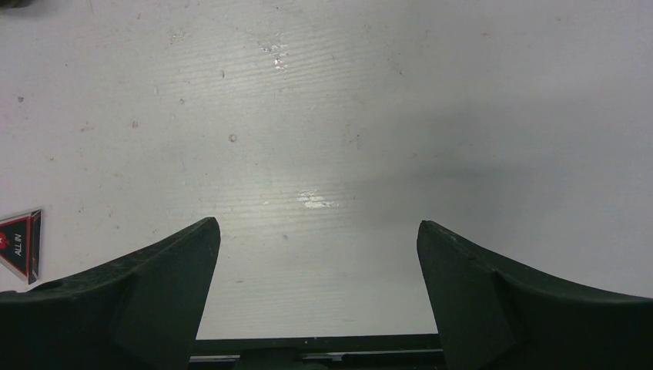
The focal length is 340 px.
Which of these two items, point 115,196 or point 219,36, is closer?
point 219,36

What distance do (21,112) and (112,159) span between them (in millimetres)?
80

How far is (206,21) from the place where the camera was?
0.23m

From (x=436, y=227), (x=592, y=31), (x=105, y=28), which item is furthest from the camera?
(x=105, y=28)

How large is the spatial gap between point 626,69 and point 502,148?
0.09 m

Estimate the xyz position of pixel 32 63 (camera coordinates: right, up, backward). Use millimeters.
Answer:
(-221, 92, -251)

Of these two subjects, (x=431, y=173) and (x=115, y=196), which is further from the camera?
(x=115, y=196)

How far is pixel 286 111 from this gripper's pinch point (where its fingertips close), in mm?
119

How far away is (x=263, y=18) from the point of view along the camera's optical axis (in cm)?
22.8

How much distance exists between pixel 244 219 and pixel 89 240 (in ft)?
0.46

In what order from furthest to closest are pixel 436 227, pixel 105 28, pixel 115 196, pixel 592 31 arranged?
pixel 115 196, pixel 105 28, pixel 592 31, pixel 436 227

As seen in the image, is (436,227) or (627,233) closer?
(436,227)

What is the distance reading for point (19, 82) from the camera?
25.5 centimetres

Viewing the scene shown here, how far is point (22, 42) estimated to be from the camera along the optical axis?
24.7 centimetres

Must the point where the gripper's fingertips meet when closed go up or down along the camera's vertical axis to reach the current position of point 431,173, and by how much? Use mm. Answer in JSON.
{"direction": "up", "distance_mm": 26}

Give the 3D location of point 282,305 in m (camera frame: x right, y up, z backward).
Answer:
(-0.035, -0.102, -0.281)

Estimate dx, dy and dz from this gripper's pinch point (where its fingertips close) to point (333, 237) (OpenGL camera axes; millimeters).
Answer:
(11, -23, -113)

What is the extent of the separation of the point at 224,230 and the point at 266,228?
0.03 m

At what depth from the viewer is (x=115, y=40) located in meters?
0.24

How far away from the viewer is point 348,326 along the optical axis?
280 mm

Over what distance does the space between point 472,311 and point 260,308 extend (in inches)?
8.77

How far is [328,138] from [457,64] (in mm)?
101

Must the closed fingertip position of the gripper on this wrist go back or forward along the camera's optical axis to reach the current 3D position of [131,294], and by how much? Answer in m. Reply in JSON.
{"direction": "back", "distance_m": 0.069}

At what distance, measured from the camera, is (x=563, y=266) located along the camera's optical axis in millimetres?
250

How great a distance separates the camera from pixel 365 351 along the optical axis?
0.29 m

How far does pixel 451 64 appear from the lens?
0.22 metres

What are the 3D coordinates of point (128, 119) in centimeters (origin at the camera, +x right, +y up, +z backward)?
(-15.0, 5.0, -25.4)
